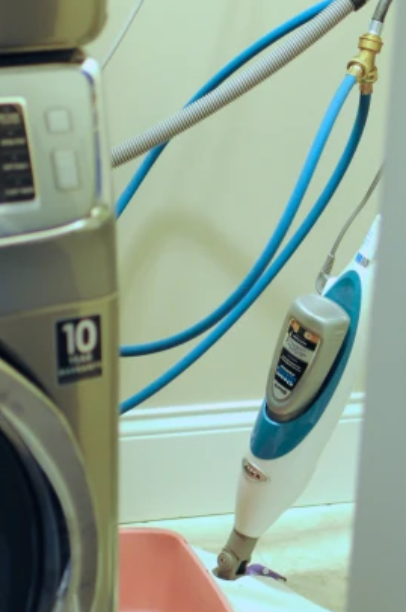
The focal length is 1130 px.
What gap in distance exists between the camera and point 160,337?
5.92 feet

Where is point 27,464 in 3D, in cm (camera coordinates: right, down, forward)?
(-14, 12, 88)

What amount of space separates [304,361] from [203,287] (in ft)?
1.31

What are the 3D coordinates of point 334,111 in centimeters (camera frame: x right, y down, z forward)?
(17, -25, 148)

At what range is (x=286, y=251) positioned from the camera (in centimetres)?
171

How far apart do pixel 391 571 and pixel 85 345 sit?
295 mm

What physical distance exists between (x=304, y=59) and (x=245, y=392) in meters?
0.54

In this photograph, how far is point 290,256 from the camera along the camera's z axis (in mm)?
1738

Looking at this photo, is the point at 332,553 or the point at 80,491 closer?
the point at 80,491

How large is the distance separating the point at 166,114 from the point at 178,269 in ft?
0.79

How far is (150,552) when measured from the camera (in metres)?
1.57

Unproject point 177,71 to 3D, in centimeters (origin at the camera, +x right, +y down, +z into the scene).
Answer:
(-4, -34, 169)

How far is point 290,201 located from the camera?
5.41 feet

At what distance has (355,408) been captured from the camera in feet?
6.36

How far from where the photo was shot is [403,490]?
703 mm

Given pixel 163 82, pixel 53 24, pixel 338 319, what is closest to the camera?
pixel 53 24

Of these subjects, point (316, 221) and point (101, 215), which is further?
point (316, 221)

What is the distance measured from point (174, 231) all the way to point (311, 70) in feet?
1.06

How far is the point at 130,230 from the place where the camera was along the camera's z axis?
1.75m

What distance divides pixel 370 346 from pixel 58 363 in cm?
25

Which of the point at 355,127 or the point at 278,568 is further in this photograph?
the point at 278,568

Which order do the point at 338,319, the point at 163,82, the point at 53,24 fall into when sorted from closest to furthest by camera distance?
the point at 53,24, the point at 338,319, the point at 163,82

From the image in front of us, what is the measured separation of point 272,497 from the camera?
1.52 metres
